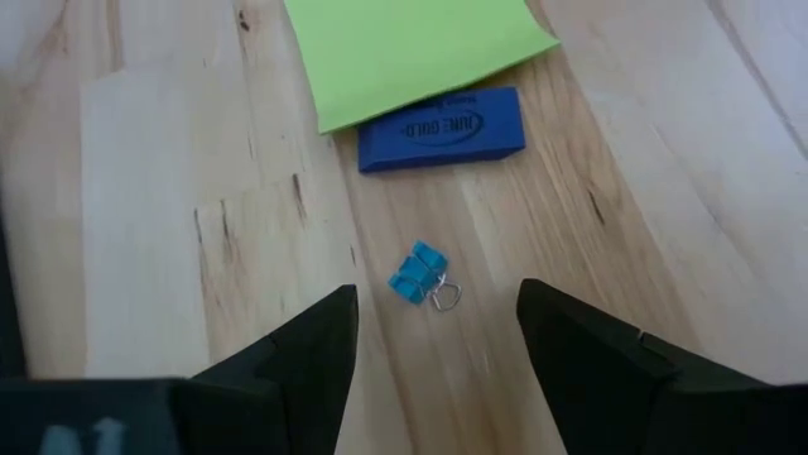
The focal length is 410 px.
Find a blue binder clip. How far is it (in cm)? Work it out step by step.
Position in the image: (417, 282)
Opposite edges: (403, 262), (458, 301)
Size in pixels = √((458 - 403)² + (301 - 262)²) = 67 px
True size ≈ 1.7 cm
Depth = focal length × true size / size in pixels = 410 × 1.7 / 67 = 10.4 cm
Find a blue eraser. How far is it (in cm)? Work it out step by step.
Position in the image: (458, 127)
Opposite edges: (358, 137), (521, 121)
Size in pixels = √((521 - 358)² + (137 - 121)²) = 164 px
True size ≈ 4.4 cm
Depth = focal length × true size / size in pixels = 410 × 4.4 / 164 = 11.0 cm
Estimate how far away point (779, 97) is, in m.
0.10
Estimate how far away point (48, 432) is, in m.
0.04
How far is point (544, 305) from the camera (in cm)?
9.1
